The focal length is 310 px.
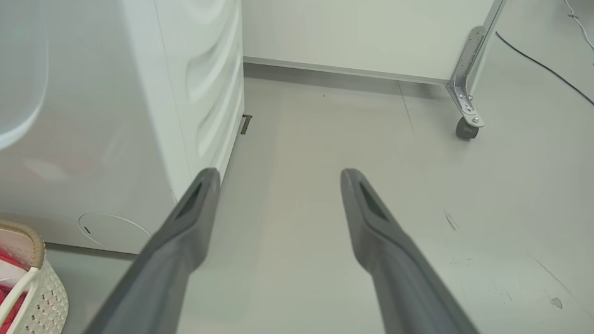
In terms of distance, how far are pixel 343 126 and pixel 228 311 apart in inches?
21.73

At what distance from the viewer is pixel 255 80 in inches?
39.88

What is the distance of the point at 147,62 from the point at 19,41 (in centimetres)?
12.1

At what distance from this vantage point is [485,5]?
753mm

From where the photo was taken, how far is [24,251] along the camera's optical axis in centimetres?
38.0

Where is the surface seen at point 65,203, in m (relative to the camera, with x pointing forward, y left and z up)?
(0.387, 0.316, -0.049)

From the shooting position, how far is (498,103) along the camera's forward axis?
98.1cm

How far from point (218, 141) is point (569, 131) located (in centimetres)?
95.0

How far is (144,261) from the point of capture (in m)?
0.069

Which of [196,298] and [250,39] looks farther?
[250,39]

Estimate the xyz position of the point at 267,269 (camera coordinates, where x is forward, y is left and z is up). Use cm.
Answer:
(51.7, 5.2, -17.2)

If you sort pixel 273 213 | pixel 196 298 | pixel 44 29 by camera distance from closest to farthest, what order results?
pixel 44 29, pixel 196 298, pixel 273 213

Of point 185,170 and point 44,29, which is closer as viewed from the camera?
point 44,29

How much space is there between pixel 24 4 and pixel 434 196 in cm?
70.2

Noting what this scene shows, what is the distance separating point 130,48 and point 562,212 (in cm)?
81.3

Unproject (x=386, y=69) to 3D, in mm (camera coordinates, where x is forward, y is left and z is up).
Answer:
(877, -236, 268)

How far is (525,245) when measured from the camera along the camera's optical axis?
59.4cm

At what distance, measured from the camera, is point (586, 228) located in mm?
633

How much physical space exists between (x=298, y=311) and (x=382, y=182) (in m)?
0.342

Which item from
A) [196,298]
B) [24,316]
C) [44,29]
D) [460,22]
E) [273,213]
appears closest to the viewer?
[44,29]

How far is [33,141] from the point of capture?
12.22 inches

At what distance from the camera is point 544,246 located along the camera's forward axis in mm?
595

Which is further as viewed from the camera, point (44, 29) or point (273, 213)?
point (273, 213)
